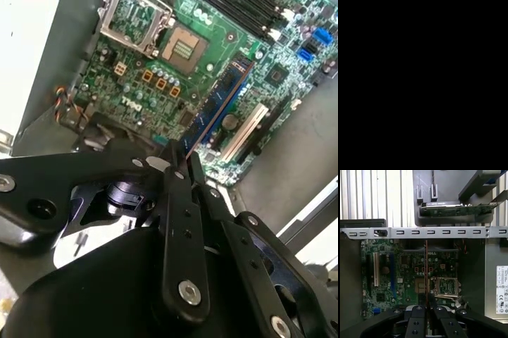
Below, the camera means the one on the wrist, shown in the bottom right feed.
Camera distance of pixel x=505, y=269?
22.4cm
What's the z-distance of pixel x=381, y=294 from the camera?
35.8cm
Which is further into the scene, pixel x=499, y=274 or pixel x=414, y=281?
pixel x=414, y=281
What's the distance from my viewpoint to pixel x=385, y=262?
35.3cm
Which object has the greater depth, pixel x=370, y=249 or pixel x=477, y=274?
pixel x=370, y=249
